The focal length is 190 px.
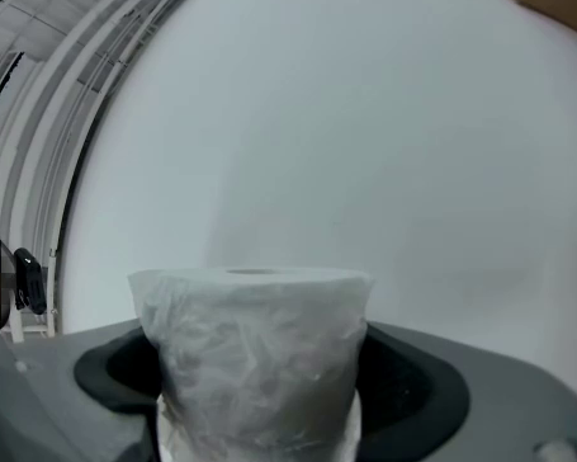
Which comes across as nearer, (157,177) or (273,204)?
(273,204)

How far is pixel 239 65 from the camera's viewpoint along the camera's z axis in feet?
1.129

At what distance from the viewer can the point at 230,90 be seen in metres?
0.335

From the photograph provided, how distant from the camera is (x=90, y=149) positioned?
826mm

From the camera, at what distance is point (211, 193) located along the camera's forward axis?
300mm

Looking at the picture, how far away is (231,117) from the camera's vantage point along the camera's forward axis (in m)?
0.316

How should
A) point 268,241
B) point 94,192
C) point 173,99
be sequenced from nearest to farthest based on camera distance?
point 268,241
point 173,99
point 94,192

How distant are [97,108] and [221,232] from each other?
4.837 ft

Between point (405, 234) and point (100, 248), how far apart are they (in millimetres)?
810

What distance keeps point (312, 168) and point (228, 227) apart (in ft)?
0.480

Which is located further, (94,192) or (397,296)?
(94,192)

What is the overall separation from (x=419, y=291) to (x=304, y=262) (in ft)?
0.419

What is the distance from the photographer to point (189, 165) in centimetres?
33.7

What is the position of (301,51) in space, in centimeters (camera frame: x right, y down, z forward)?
(3.5, -33.9, 28.4)

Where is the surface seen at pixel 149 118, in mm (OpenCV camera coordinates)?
(-453, -378, 476)

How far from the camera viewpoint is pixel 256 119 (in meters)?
0.291

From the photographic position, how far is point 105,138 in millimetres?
678

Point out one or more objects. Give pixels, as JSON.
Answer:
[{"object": "new roll", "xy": [252, 371]}]
